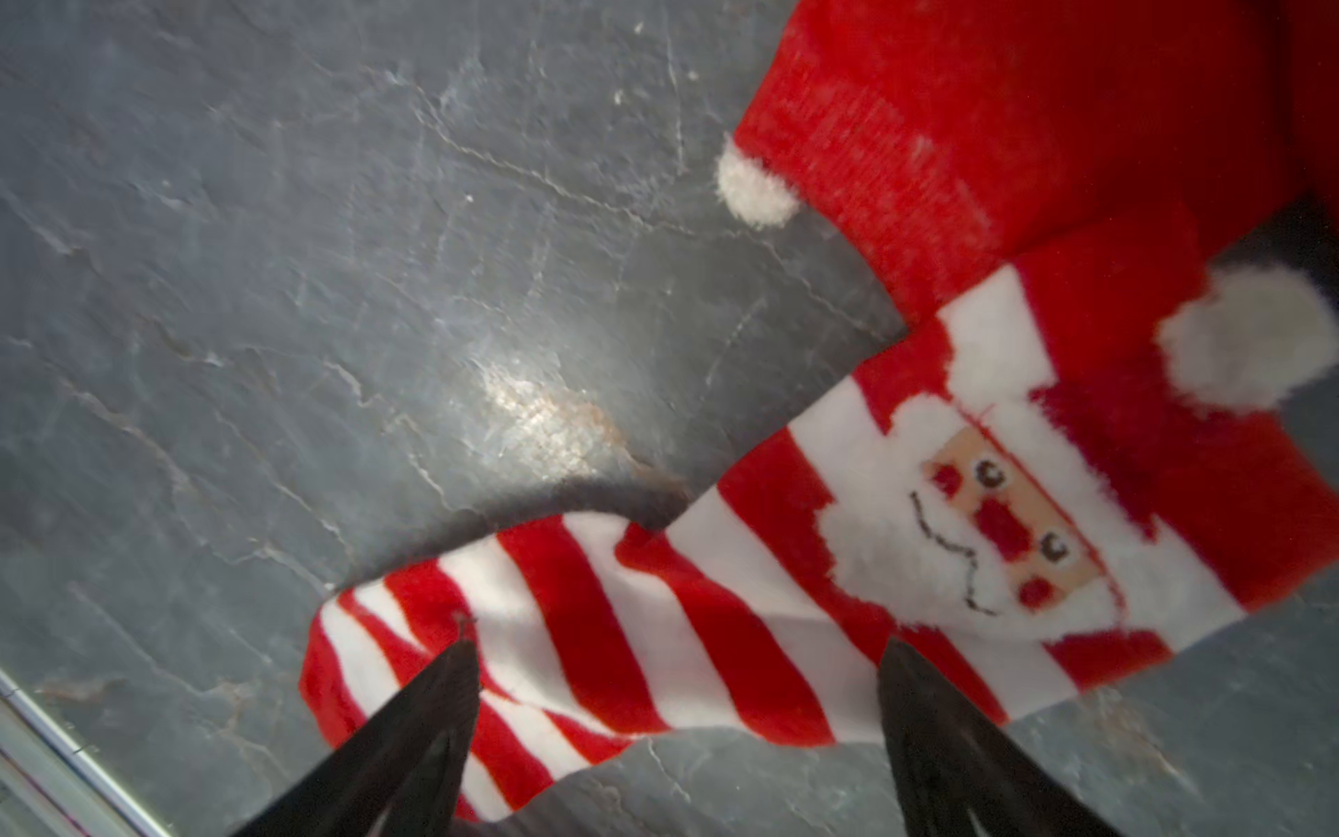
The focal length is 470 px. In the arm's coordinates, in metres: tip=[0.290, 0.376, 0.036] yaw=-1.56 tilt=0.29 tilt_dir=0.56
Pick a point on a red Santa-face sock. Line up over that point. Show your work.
Red Santa-face sock: at (1034, 501)
Going straight down, the gripper lands at: (679, 650)
Error right in the picture ≈ 0.064 m
Error up in the picture ≈ 0.036 m
Picture right, in the arm's axes = (cos(yaw), sin(yaw)) = (cos(-1.56), sin(-1.56)) = (0.011, -1.000)
Picture up, in the arm's axes = (-sin(yaw), cos(yaw)) = (1.000, 0.011)
Move = error right × picture right + error up × picture up = 0.064 × (0.011, -1.000) + 0.036 × (1.000, 0.011) = (0.037, -0.064) m
New position = tip + move = (0.290, 0.376) + (0.037, -0.064) = (0.327, 0.312) m
Length of the move = √(0.037² + (-0.064)²) = 0.074 m
Already lined up (within 0.02 m)? 0.074 ≥ 0.02, so no
